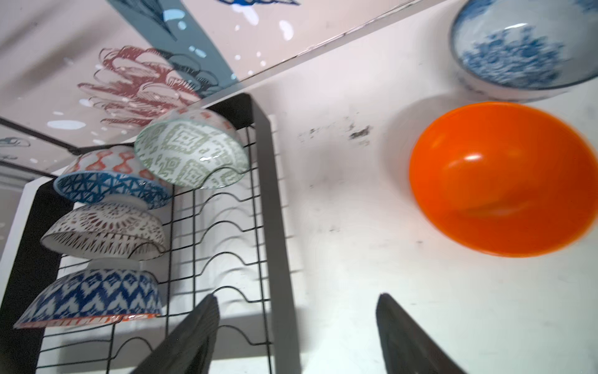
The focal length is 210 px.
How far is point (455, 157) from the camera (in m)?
0.20
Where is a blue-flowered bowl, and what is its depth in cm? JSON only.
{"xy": [524, 45], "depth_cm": 21.3}
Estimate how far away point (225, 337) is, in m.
0.24
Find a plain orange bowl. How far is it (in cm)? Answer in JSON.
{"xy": [503, 169], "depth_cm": 18.5}
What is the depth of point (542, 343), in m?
0.16
